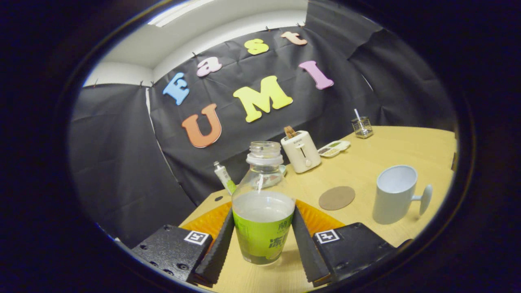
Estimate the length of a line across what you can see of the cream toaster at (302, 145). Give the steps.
Physical size ≈ 12.2 cm
Edge pixels: (286, 154), (313, 141)
Apparent size = sqrt((313 - 286)^2 + (154 - 141)^2) = 30 px
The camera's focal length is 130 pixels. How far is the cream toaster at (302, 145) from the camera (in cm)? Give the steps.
Distance = focal length * physical size / apparent size = 130 * 12.2 / 30 = 52.9 cm
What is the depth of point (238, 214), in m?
0.097
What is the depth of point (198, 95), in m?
0.803
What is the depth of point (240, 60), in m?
0.765
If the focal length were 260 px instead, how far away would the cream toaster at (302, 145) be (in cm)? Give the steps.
Distance = focal length * physical size / apparent size = 260 * 12.2 / 30 = 105.7 cm
